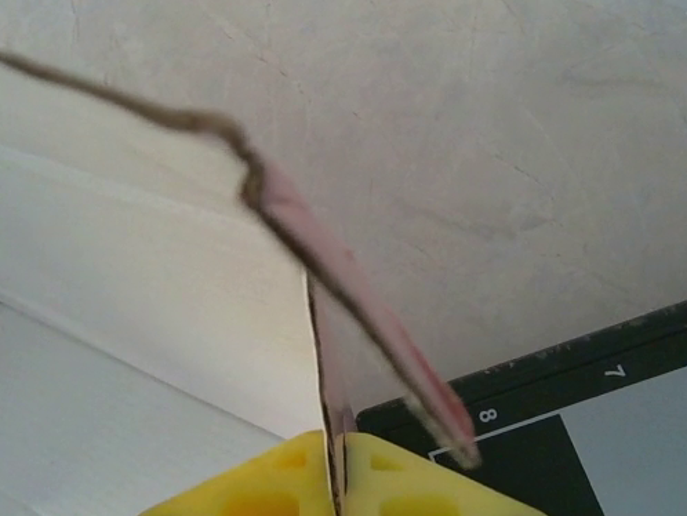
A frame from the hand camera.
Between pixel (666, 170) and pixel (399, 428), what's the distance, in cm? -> It comes to 15.4 cm.
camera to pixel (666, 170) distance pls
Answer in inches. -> Around 8.7 in.
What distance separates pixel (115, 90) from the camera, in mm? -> 276 mm or so.
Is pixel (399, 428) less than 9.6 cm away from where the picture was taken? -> No
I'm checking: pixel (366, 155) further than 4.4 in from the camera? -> Yes
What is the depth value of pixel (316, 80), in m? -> 0.261 m.
